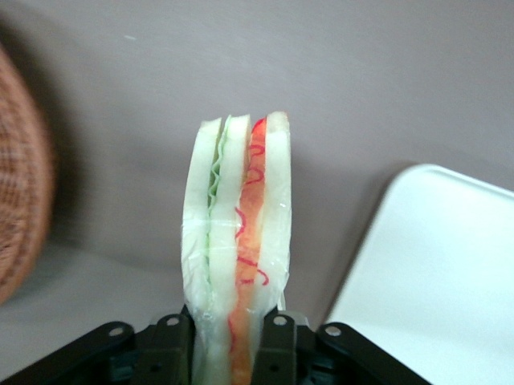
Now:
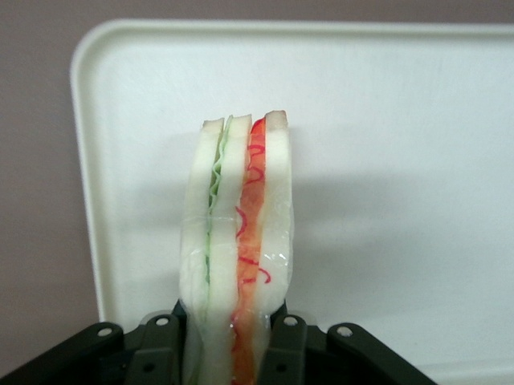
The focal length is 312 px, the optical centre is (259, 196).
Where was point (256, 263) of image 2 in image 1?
moved
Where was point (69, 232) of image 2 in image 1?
[324, 269]
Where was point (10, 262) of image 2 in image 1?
hidden
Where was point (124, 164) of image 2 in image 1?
[383, 243]
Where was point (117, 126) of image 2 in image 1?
[392, 219]
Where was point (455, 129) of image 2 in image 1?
out of view
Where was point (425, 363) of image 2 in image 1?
out of view
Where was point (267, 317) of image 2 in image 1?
moved
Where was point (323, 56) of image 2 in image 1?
out of view
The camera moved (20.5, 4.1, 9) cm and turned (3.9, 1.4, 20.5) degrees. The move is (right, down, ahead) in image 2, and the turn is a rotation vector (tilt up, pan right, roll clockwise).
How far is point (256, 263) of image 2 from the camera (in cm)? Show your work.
Same point in image 1: it moved, so can't triangulate
Depth ≈ 11.9 cm
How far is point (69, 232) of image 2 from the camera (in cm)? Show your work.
Same point in image 1: (324, 269)
Lens distortion: small
Without the rotation = (324, 269) rotated by (-3.9, -1.4, -20.5) degrees = (343, 264)
Parallax in x = 343 − 69 = 274 px
Pixels from centre = 343 − 259 = 84 px
Depth = (focal length × move right − pixels from centre × move ahead) / parallax = (312 × 20.5 − 84 × 9) / 274 = (6396 − 756) / 274 = 5640 / 274 = 20.6 cm
